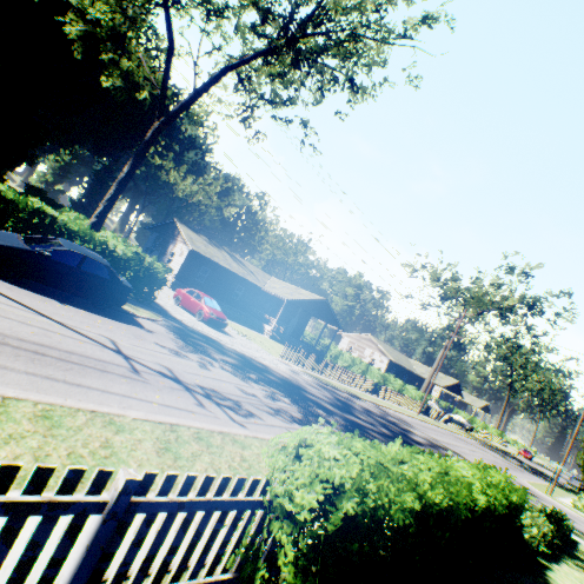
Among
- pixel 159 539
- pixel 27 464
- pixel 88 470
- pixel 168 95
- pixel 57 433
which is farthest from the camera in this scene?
pixel 168 95

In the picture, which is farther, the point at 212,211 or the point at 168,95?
the point at 212,211

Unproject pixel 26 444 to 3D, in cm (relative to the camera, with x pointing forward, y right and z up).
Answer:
(449, -310, -178)

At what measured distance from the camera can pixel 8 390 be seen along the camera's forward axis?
5.63 metres

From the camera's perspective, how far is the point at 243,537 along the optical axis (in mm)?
3841

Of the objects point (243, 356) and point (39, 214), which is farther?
point (243, 356)

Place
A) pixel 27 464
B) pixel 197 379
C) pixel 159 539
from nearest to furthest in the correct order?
pixel 159 539, pixel 27 464, pixel 197 379

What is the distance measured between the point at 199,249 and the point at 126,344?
27.1 m

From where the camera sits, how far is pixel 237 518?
3.71 m

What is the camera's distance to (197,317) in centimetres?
2449

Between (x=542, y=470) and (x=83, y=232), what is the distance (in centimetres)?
7002

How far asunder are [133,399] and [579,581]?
13291 millimetres

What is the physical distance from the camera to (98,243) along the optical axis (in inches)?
667

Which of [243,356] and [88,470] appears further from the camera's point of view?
[243,356]

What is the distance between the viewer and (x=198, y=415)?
8.49 m

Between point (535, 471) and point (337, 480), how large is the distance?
56721mm

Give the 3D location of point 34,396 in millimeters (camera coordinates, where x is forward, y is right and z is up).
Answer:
(5833, -3919, -1584)

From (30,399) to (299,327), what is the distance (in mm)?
44778

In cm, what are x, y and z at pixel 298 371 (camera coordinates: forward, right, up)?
(2457, 44, -512)

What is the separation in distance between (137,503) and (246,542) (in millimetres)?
1460

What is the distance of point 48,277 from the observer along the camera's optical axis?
39.4 ft

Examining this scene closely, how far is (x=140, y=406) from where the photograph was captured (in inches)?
291

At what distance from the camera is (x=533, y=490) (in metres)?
26.8
